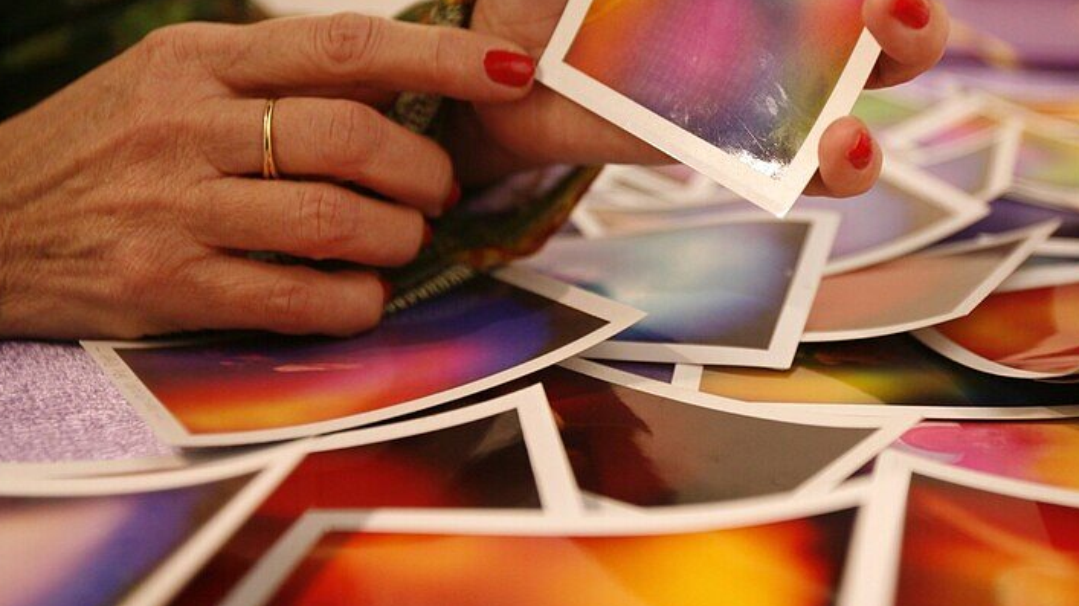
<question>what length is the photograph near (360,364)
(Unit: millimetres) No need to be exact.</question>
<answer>It measures roughly 103mm.</answer>
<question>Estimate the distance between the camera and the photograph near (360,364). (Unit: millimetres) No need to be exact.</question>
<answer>I'd say 293mm.</answer>
